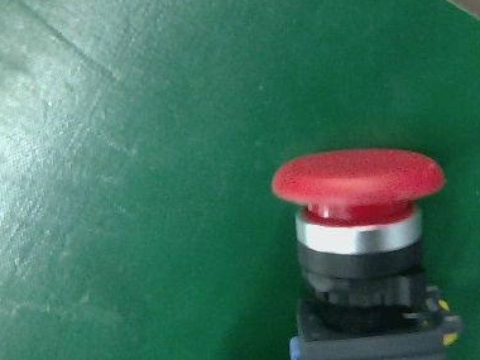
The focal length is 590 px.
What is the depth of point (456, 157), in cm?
15.2
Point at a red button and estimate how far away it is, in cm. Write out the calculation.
Pixel: (346, 186)
Endpoints: (274, 191), (443, 183)
Size in the image = √((443 − 274)² + (191 − 183)²) = 169 px
Real size ≈ 4.1 cm
Distance = focal length × real size ÷ size in the image = 590 × 4.1 ÷ 169 = 14.3 cm
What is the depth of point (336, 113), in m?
0.151
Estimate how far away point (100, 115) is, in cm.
15.2
